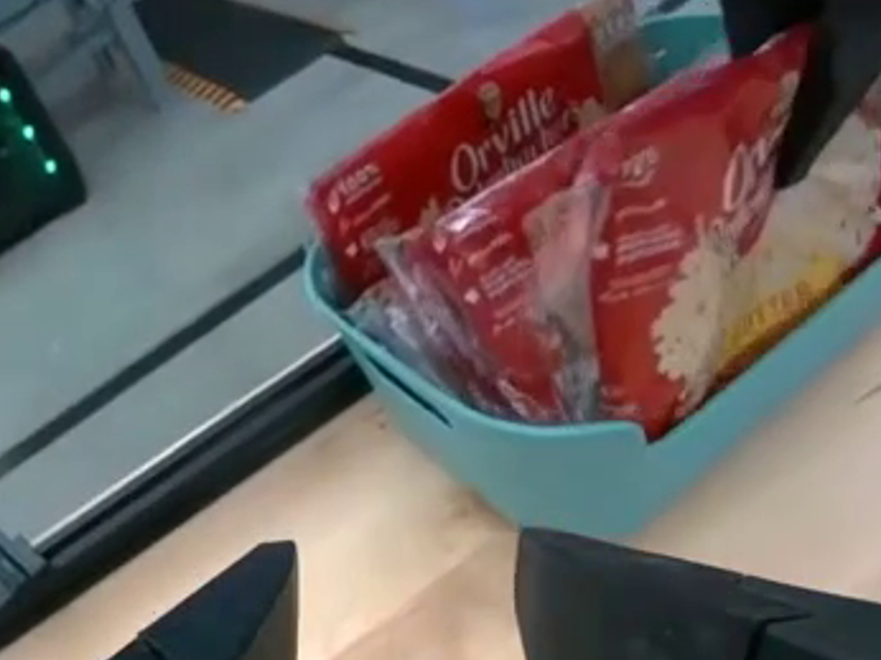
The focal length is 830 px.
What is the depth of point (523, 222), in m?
0.218
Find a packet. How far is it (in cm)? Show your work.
Pixel: (569, 72)
Edges: (325, 245), (639, 22)
Apparent size = sqrt((639 - 325)**2 + (245 - 22)**2) = 385 px
Actual size ~ 14.6 cm
Distance from the camera = focal length * actual size / apparent size = 830 * 14.6 / 385 = 31.5 cm
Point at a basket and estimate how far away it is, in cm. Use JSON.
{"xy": [581, 480], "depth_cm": 23.5}
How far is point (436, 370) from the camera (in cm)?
25.7
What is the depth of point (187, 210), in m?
2.175
